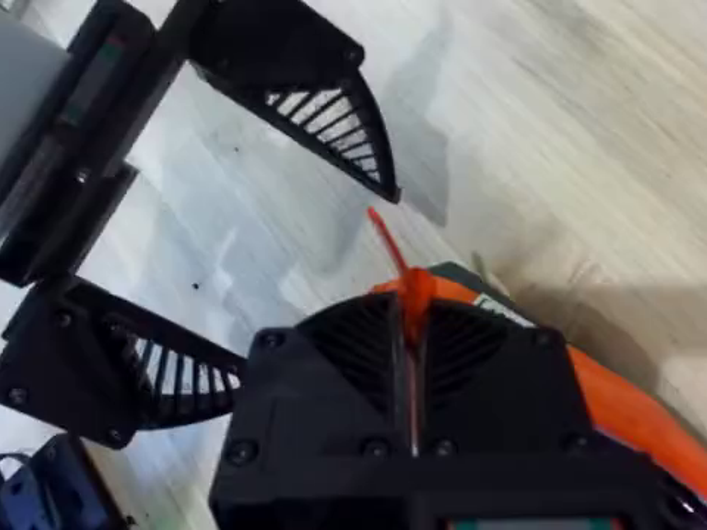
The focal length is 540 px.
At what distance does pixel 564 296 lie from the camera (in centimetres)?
28.3

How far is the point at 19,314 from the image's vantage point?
0.668ft

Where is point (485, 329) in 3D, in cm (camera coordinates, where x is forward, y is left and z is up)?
(15.3, -3.8, -1.9)

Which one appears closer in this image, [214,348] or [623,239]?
[214,348]

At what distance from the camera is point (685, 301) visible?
0.261 m

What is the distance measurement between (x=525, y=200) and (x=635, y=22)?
0.115 metres

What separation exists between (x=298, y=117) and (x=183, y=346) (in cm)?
10.3

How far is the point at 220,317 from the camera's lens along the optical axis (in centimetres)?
36.1

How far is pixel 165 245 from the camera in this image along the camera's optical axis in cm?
38.3

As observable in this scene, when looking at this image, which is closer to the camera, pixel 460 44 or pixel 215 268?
pixel 460 44

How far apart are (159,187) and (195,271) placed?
68 millimetres

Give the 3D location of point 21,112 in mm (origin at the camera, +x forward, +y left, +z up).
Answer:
(168, 97, 45)

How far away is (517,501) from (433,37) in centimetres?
29.6

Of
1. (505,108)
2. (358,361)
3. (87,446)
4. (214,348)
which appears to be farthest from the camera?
(87,446)

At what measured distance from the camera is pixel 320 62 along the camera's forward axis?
0.655 ft

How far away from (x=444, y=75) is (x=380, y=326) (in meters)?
0.214

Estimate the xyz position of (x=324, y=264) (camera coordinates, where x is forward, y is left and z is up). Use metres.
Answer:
(0.337, 0.017, 0.001)

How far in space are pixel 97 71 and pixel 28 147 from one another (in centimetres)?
3.1

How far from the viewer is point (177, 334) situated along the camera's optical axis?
0.726ft

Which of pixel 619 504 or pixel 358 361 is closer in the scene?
pixel 619 504

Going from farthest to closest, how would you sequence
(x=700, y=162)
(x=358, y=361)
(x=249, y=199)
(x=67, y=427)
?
1. (x=249, y=199)
2. (x=700, y=162)
3. (x=67, y=427)
4. (x=358, y=361)

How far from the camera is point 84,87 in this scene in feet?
0.571

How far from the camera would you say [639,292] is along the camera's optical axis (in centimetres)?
26.9
